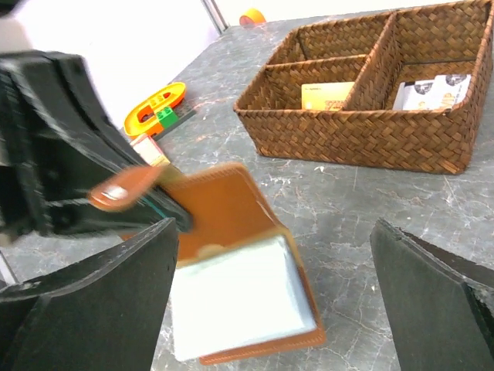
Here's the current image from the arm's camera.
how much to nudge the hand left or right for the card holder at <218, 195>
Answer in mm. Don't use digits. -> Thirty-three millimetres to the left
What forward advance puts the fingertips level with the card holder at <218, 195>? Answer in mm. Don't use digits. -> Thirty-nine millimetres
